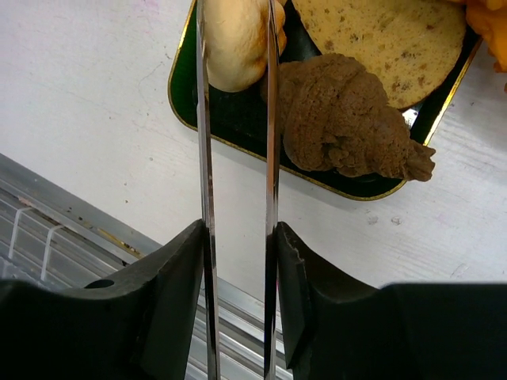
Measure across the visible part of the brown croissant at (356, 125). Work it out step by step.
Actual span ≈ 6.2 cm
Endpoints: (353, 176), (360, 62)
Span in the image = √((360 - 353)² + (176 - 62)²) = 114 px
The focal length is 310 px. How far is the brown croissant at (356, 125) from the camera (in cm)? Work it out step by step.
Distance from the camera = focal length · actual span / span in the image = 310 · 6.2 / 114 = 16.9 cm
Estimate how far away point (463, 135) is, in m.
0.20
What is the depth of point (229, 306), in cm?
27.4
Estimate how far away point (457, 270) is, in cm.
20.7
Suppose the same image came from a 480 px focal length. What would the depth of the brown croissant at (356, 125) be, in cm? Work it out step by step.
Distance from the camera = focal length · actual span / span in the image = 480 · 6.2 / 114 = 26.1 cm
